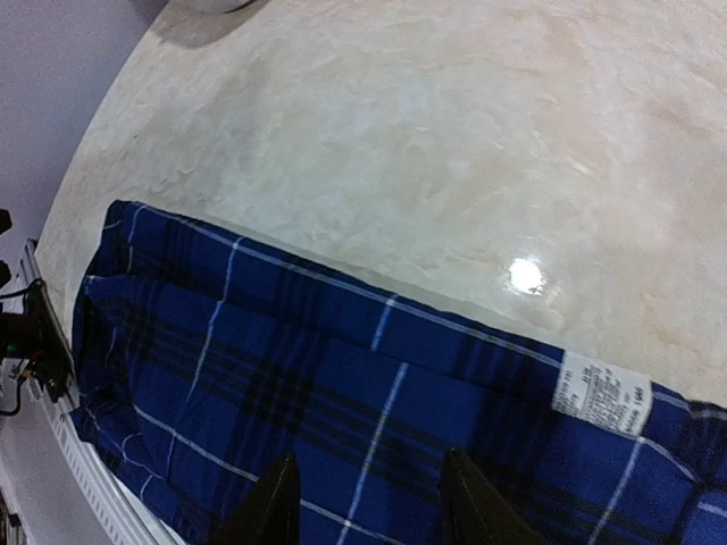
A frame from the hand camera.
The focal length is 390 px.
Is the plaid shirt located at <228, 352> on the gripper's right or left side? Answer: Left.
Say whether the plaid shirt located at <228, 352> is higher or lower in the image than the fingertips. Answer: Higher.
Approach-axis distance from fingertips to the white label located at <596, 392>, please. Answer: ~0.053 metres.
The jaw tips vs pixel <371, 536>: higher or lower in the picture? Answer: Higher.
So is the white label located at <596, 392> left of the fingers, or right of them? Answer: Right.
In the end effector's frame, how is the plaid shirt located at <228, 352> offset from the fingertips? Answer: Left: 0.084 metres; down: 0.052 metres; forward: 0.121 metres.
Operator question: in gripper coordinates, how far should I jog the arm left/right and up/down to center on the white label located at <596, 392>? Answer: Right: 0.108 metres; down: 0.030 metres.
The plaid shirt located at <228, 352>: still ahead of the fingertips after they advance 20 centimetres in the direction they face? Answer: No.
